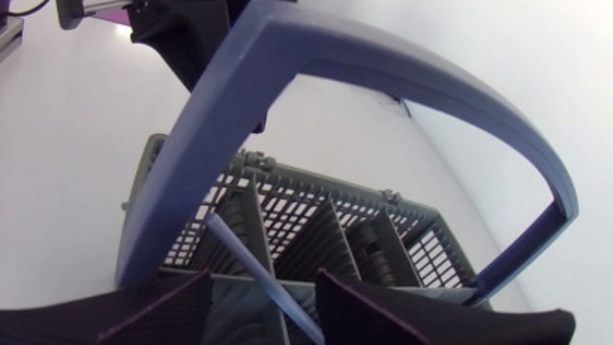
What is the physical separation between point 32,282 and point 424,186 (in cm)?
60.9

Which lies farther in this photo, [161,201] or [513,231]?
[513,231]

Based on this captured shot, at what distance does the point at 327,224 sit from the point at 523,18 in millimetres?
819

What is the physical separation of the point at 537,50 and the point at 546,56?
3.0 cm

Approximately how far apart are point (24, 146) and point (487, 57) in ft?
3.042

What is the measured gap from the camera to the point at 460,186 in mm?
748

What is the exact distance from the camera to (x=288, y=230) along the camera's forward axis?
0.221m

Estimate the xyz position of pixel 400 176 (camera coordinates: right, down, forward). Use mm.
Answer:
(166, 5, 585)

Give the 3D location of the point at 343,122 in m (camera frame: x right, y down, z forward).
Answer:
(0.071, -0.094, 0.630)

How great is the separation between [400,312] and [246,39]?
6.7cm

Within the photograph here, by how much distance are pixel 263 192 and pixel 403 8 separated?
111.8cm

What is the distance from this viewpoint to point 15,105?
247 millimetres

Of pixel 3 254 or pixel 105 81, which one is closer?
pixel 3 254

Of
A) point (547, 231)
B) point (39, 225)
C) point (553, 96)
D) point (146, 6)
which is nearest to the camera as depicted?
point (146, 6)

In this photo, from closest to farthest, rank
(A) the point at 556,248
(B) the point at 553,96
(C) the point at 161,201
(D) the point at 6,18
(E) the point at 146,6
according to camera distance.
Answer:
(C) the point at 161,201 → (E) the point at 146,6 → (D) the point at 6,18 → (A) the point at 556,248 → (B) the point at 553,96

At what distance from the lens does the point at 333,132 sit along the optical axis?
56.7 centimetres

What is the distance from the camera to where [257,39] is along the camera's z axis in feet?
0.185

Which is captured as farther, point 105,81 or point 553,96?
point 553,96

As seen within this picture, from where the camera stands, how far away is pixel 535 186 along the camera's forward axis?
0.588 metres

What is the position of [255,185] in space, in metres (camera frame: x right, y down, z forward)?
(-0.028, 0.007, 0.187)

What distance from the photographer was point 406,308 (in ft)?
0.253

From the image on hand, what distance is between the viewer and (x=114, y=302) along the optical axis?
0.070m

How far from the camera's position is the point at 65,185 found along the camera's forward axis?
0.745 feet
